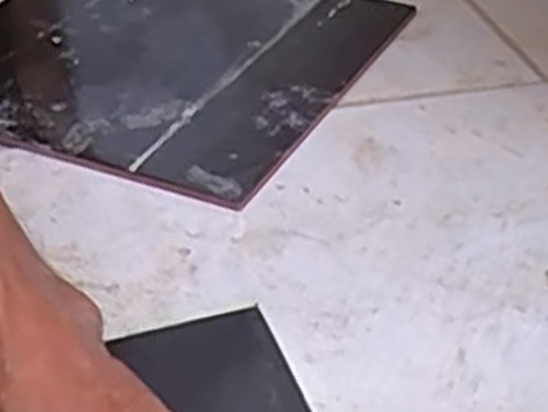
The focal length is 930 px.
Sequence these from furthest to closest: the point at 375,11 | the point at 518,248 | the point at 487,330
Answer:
the point at 375,11, the point at 518,248, the point at 487,330

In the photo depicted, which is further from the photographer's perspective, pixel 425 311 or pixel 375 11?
pixel 375 11

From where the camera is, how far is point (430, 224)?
0.515 meters

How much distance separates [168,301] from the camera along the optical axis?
0.458 metres

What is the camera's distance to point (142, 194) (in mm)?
531

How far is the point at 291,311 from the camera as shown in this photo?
0.451 m

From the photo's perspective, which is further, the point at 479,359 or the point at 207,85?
the point at 207,85

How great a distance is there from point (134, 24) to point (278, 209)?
0.808ft

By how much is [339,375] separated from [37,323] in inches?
6.89

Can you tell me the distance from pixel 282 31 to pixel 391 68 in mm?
88

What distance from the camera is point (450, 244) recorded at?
500 millimetres

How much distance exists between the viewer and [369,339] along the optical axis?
0.439 m

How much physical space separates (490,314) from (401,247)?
0.066m

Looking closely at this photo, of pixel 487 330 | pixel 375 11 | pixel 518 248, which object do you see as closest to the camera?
pixel 487 330

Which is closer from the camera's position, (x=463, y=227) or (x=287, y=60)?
(x=463, y=227)

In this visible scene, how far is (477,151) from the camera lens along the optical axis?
0.576 metres

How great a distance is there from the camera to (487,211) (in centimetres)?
52.5

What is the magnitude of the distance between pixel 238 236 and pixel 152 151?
9.5 centimetres

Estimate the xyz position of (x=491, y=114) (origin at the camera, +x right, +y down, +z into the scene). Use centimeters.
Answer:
(14.3, -6.0, 61.2)

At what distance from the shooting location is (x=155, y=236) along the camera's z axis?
50.5 centimetres

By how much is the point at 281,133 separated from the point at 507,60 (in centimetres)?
20.6

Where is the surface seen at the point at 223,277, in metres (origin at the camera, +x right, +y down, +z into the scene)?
(-0.026, 0.037, 0.474)

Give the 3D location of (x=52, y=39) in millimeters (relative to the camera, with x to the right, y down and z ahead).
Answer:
(-162, -122, 690)
